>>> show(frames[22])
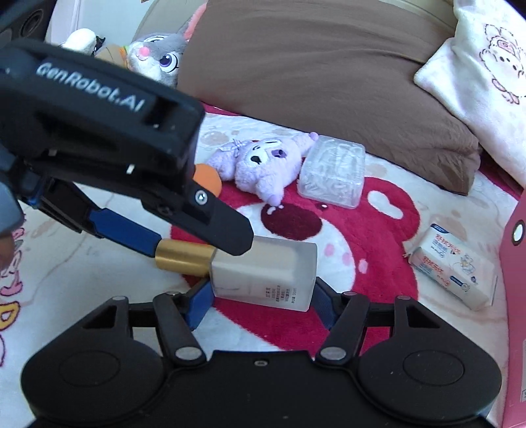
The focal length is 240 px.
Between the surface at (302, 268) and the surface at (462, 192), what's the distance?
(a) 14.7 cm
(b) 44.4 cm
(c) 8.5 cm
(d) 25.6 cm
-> d
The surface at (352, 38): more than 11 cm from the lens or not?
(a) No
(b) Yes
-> b
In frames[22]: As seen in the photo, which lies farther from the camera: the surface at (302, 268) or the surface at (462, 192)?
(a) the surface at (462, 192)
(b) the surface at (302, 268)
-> a
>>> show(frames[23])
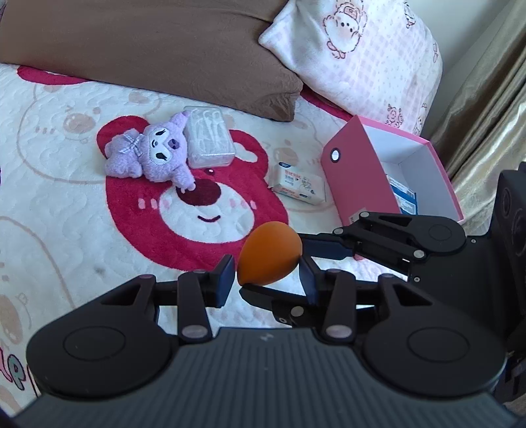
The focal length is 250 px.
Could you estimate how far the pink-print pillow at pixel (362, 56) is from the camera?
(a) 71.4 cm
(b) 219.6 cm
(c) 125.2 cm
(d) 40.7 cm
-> d
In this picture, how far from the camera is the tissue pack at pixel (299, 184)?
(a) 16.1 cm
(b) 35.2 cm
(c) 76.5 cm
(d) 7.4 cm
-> b
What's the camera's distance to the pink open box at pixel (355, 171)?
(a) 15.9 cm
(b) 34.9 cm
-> b
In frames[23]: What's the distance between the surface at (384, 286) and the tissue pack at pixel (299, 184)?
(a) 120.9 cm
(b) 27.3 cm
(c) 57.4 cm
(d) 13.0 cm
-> b
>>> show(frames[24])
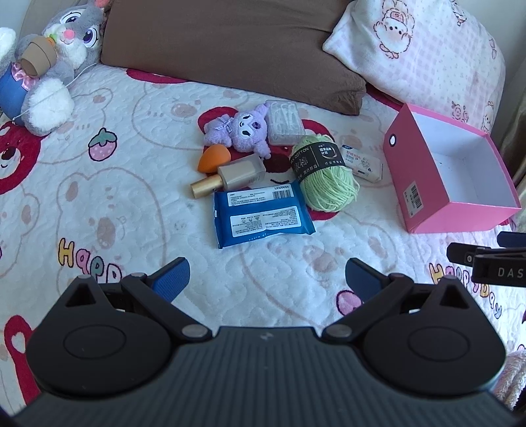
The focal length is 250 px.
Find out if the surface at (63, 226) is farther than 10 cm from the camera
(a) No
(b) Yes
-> b
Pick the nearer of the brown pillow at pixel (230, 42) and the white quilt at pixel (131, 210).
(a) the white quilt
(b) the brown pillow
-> a
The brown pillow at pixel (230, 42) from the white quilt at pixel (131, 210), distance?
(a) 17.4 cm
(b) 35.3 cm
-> b
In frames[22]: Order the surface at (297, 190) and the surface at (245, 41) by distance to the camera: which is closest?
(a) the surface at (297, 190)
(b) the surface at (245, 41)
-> a
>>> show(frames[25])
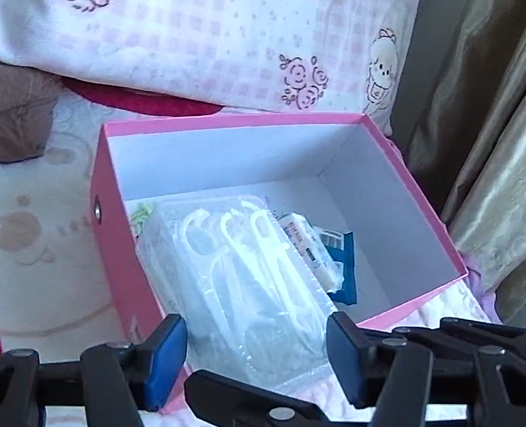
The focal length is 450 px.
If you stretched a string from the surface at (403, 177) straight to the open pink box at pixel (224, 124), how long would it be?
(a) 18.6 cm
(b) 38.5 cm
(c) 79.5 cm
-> a
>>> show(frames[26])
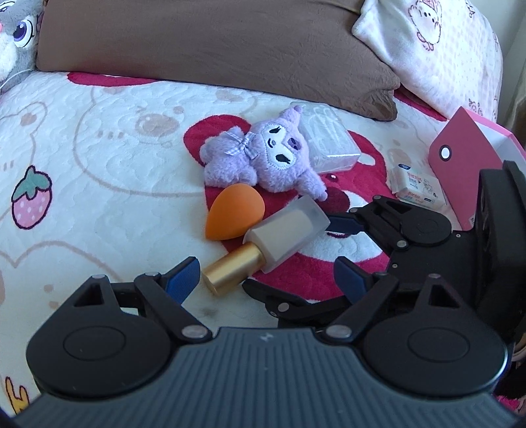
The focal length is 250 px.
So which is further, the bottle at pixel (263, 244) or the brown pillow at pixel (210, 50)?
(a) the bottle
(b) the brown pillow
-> b
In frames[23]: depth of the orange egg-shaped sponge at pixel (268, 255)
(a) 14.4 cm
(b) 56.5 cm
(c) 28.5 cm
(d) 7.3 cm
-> a
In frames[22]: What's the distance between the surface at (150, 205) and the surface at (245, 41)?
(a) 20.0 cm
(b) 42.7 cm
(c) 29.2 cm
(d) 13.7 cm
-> b
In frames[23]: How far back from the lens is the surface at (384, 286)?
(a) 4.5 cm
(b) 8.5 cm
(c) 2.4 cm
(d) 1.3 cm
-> b
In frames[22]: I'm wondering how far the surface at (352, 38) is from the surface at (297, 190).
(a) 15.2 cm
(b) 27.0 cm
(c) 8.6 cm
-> b
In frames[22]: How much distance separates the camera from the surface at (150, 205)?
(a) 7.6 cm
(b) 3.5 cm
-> a
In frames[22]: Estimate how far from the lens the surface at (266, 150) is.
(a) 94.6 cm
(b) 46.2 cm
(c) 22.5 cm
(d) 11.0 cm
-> c
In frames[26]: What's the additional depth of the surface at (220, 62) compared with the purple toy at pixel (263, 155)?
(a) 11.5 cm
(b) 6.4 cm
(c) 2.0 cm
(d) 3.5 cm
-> b
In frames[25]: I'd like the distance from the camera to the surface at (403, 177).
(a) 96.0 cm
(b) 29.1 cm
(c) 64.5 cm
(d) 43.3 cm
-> d
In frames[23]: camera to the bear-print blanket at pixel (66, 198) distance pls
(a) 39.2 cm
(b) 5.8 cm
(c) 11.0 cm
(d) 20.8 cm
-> d
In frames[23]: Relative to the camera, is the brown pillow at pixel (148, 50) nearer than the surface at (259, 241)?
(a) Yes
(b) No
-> b
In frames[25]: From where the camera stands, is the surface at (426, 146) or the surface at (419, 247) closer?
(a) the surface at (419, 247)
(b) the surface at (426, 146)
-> a
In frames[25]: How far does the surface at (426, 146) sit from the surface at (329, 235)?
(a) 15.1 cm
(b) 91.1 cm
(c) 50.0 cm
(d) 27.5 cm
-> c
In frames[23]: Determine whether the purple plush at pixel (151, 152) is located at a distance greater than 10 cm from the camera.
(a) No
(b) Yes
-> b
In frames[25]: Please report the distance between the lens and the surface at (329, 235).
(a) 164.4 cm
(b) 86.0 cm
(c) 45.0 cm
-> c
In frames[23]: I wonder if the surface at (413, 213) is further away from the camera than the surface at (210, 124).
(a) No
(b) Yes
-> b
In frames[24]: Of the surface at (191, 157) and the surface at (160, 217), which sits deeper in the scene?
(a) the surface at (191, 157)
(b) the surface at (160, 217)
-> a
